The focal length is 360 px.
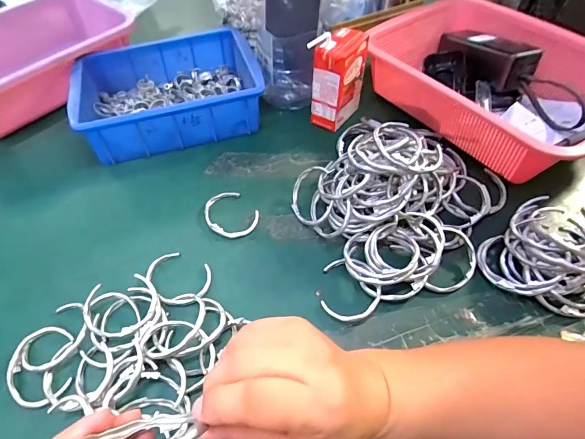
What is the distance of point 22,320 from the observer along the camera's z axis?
328mm

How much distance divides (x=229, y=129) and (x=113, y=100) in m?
0.207

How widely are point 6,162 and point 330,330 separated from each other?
1.574 feet

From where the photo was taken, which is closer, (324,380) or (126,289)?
(324,380)

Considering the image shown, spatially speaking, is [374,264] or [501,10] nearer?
[374,264]

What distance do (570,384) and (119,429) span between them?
0.280 metres

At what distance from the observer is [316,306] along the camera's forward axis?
1.151 feet

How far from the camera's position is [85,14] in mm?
600

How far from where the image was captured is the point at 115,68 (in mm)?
512

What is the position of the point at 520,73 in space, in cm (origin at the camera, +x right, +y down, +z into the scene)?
(27.8, -18.1, 47.3)

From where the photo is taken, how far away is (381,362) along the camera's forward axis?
0.246 m

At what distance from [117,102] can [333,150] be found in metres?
0.340

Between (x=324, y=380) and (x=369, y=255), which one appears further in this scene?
(x=369, y=255)

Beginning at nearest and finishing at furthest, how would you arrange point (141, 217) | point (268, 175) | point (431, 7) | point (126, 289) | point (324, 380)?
1. point (324, 380)
2. point (126, 289)
3. point (141, 217)
4. point (268, 175)
5. point (431, 7)

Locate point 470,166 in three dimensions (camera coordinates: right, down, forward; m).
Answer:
(0.203, -0.061, 0.437)

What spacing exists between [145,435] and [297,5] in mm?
493

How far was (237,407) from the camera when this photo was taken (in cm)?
16.8

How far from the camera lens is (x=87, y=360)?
1.004ft

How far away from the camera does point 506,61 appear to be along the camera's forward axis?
46.6 centimetres

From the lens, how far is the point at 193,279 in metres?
0.359

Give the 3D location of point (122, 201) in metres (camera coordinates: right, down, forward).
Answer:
(-0.212, -0.023, 0.426)

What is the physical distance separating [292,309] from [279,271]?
4.4 centimetres

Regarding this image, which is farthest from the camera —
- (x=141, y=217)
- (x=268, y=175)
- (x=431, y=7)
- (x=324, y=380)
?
(x=431, y=7)
